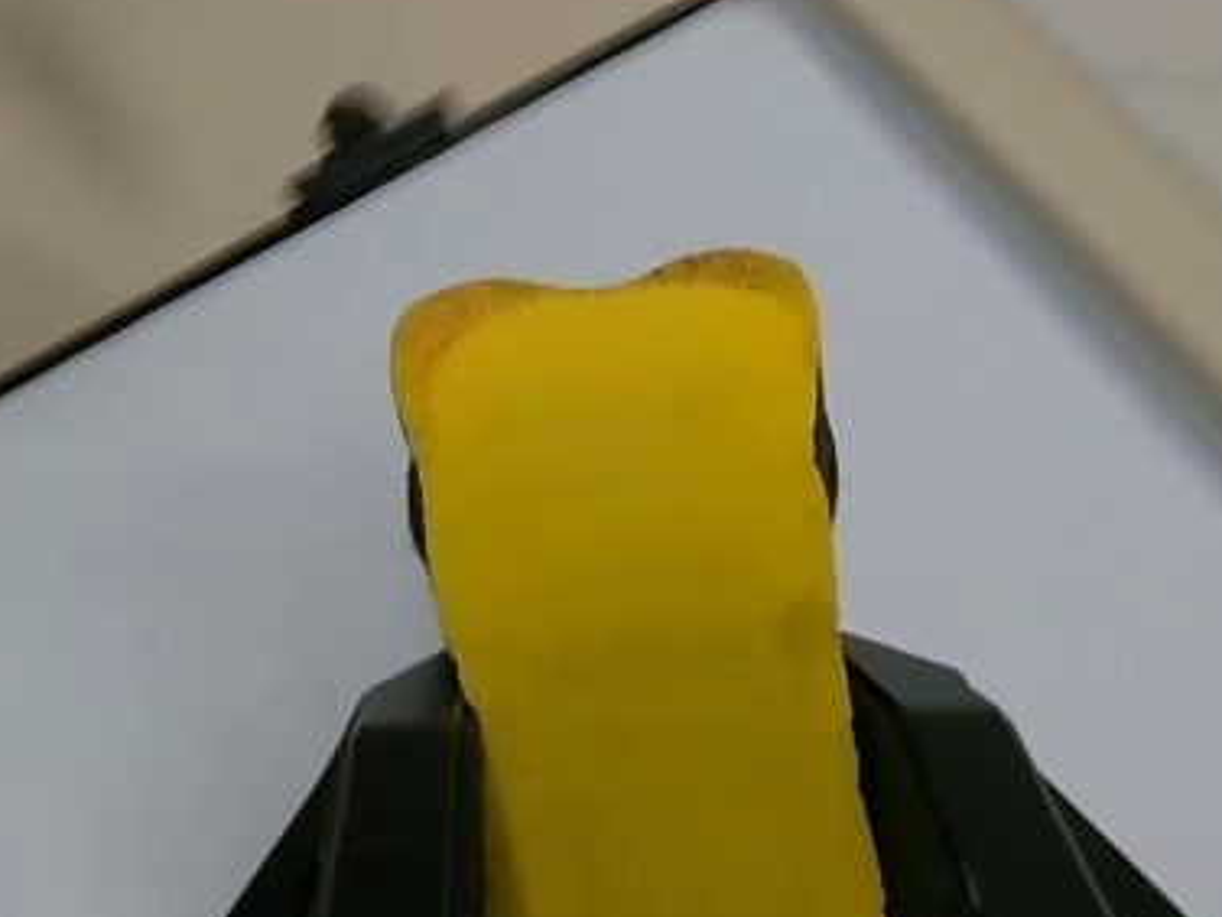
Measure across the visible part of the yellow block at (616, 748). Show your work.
True span ~ 2.3 cm
Endpoints: (485, 765), (846, 720)
Span in pixels = sqrt((846 - 485)**2 + (765 - 720)**2) = 364 px
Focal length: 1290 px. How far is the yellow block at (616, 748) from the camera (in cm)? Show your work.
Distance from the camera = focal length * true span / span in pixels = 1290 * 2.3 / 364 = 8.2 cm
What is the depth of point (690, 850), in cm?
7.7
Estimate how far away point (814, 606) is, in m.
0.082
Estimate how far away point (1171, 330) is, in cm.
18.5
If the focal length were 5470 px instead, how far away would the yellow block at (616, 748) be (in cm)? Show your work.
Distance from the camera = focal length * true span / span in pixels = 5470 * 2.3 / 364 = 34.6 cm
